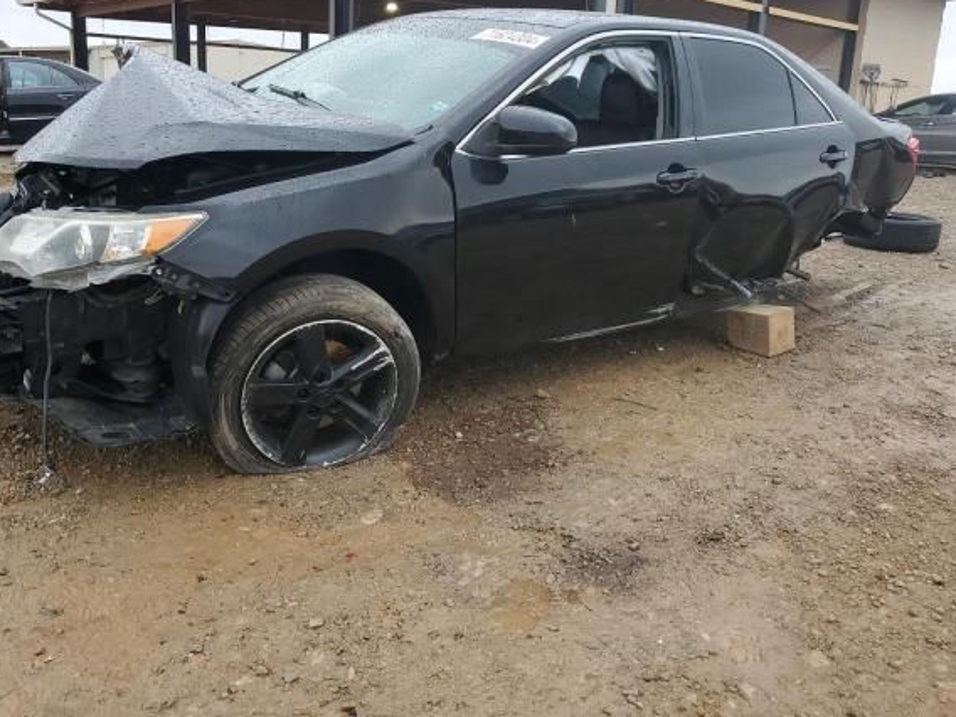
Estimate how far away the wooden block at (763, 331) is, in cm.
465.6
